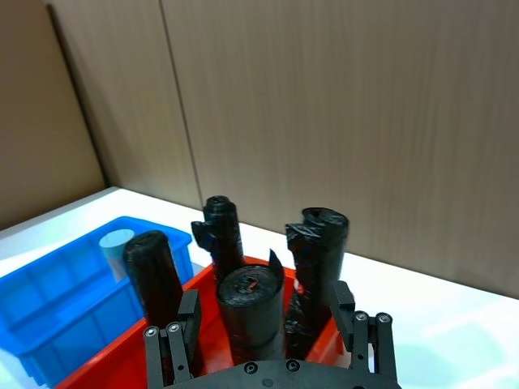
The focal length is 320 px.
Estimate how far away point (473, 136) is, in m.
0.352
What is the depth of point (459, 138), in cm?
36.1
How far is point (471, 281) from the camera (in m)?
0.414
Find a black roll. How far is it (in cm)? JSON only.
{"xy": [249, 295], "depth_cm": 20.8}
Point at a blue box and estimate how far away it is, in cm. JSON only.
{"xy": [66, 307], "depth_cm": 45.9}
